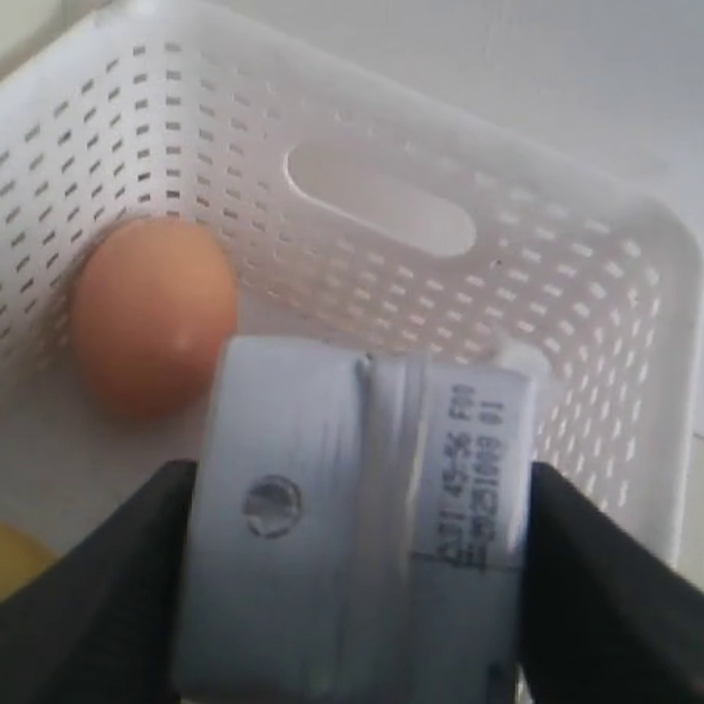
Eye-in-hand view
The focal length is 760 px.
To tap the egg near (152, 316) on the edge nearest to the gripper, which edge should the gripper aim for, right or left as seen by the camera?
Right.
For the egg near (152, 316) to stay on its side of the gripper but get farther away, must it move left or right in the camera's view?
Left.
